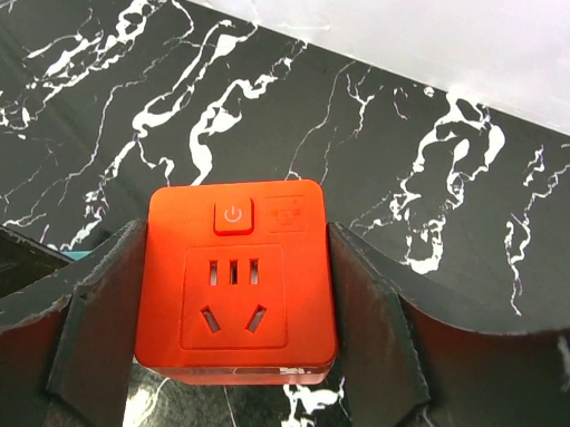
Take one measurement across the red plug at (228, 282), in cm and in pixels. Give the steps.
Real span ≈ 5.7 cm
Edges: (142, 282), (330, 282)
Span in pixels = 330 − 142 = 188 px
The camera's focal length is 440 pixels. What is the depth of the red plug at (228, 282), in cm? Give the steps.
Depth = focal length × real span ÷ span in pixels = 440 × 5.7 ÷ 188 = 13.3 cm
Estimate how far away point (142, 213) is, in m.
0.253
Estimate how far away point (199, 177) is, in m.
0.259
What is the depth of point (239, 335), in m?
0.123
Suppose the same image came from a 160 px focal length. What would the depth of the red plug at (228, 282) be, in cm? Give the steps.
Depth = focal length × real span ÷ span in pixels = 160 × 5.7 ÷ 188 = 4.9 cm
